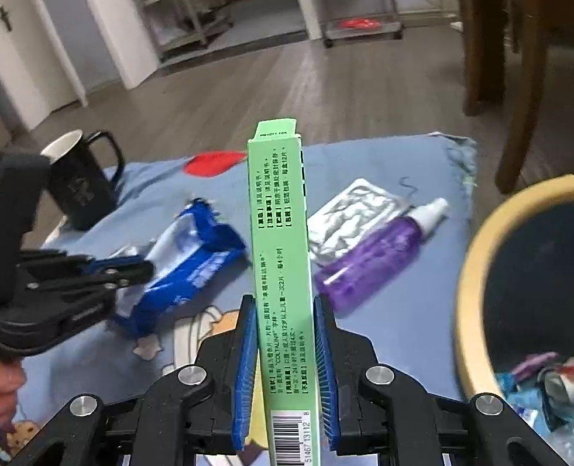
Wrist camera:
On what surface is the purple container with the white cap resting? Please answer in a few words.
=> On the cloth-covered table
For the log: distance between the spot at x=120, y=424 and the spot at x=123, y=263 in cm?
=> 20.5 cm.
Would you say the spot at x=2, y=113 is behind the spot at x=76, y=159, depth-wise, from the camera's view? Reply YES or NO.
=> YES.
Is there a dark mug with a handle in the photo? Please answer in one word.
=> Yes
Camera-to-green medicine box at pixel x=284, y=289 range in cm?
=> 11.1 cm.
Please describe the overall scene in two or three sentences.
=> A black gripper holds a tall, narrow green box printed with dark text above a table covered with a blue cloth. On the table are a dark mug, a shiny blue and white item, a silver blister pack and a purple container with a white cap. A round, light-rimmed container holding assorted colourful items is at the right, and a wooden floor is visible in the background.
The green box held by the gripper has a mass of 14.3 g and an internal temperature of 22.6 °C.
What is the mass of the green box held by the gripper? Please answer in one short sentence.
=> The mass of the green box is 14.3 g.
